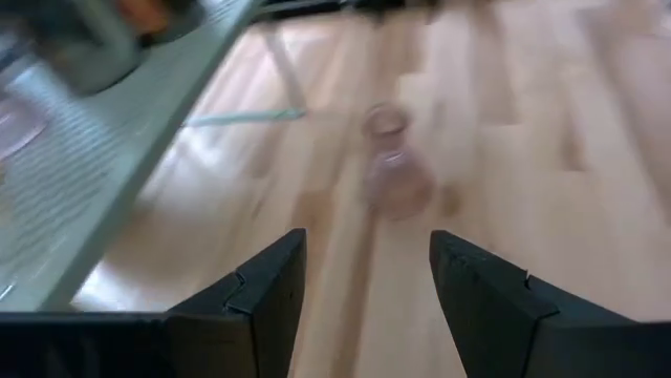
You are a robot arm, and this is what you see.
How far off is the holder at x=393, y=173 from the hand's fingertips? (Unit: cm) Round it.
approximately 21 centimetres
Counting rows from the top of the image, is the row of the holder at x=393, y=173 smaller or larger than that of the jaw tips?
smaller
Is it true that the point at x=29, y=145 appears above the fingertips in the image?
yes
